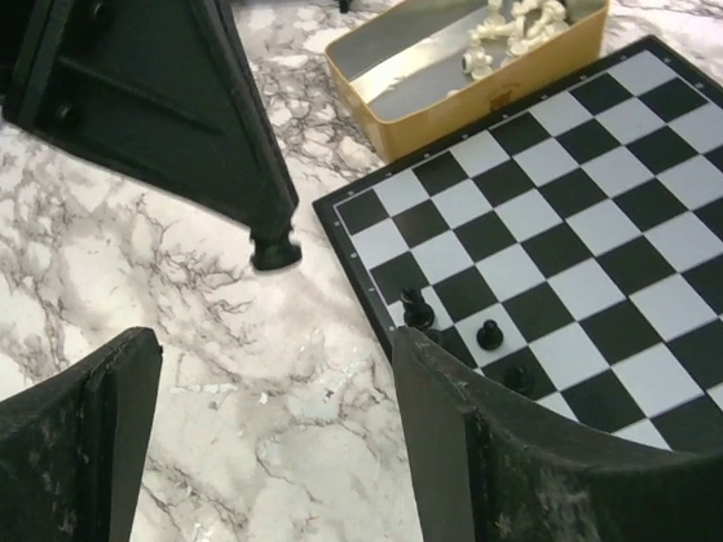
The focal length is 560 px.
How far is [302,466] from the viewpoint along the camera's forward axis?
0.356 meters

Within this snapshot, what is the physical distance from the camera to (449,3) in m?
0.496

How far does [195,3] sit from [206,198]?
54 millimetres

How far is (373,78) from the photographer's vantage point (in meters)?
0.502

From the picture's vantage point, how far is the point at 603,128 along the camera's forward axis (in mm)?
410

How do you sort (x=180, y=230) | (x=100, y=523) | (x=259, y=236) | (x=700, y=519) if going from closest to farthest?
(x=700, y=519) → (x=100, y=523) → (x=259, y=236) → (x=180, y=230)

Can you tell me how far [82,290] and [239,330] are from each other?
16.2cm

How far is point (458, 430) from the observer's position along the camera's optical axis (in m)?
0.092

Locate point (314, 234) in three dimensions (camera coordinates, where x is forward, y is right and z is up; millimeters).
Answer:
(439, -38, 28)

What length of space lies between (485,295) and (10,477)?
0.324 m

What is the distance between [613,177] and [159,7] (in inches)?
12.87

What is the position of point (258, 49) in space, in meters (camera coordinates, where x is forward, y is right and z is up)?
(0.564, -0.107, 0.227)

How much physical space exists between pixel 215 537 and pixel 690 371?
0.291 m

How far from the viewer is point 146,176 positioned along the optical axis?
6.39 inches

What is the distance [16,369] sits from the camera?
43.7 centimetres

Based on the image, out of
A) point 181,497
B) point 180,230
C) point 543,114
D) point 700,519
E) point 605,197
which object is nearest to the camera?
point 700,519

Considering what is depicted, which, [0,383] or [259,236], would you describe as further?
[0,383]

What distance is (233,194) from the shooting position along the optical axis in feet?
0.545

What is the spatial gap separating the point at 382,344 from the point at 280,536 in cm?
13.3

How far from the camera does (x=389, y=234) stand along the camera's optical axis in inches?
15.92

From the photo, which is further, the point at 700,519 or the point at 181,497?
the point at 181,497

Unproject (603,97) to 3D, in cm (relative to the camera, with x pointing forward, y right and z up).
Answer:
(42.3, 17.2, 12.4)
